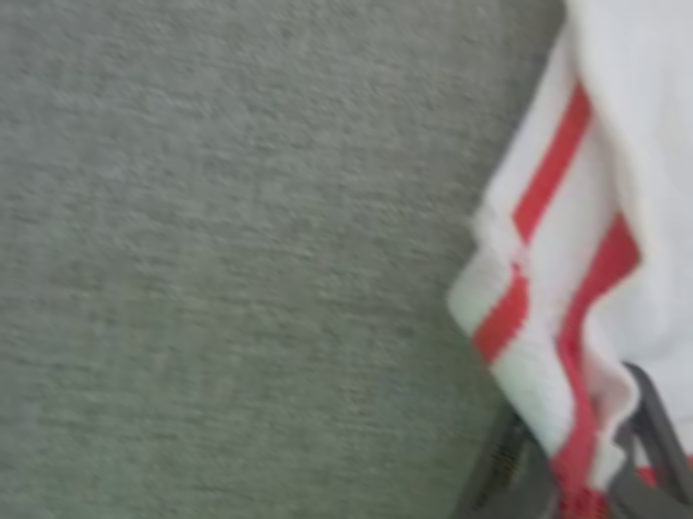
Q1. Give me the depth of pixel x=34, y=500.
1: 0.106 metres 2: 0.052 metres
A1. 1

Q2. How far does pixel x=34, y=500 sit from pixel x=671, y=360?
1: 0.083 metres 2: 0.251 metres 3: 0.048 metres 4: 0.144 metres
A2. 1

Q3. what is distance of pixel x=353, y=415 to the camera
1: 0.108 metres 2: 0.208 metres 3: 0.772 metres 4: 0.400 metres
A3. 1

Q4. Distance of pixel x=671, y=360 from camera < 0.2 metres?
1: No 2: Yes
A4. 2

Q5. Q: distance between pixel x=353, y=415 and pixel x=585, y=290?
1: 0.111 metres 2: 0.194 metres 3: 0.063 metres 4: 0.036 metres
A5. 4

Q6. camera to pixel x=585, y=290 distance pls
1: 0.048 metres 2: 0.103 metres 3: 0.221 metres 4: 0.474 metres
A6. 2

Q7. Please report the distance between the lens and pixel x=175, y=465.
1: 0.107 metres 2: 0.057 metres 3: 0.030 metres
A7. 1

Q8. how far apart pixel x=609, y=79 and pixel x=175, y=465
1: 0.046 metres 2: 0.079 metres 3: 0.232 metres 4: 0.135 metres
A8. 2

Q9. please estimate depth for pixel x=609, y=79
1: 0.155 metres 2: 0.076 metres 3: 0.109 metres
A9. 3

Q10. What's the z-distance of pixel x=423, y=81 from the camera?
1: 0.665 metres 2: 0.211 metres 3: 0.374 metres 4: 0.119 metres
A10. 4

